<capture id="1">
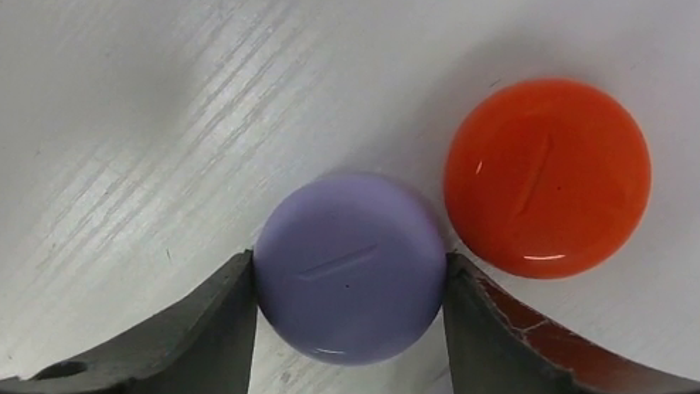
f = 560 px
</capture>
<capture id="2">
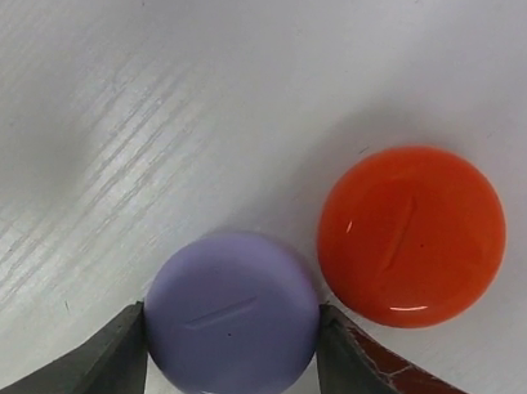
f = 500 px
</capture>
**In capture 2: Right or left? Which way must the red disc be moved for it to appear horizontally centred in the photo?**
Left.

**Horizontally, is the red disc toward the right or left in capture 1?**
Right.

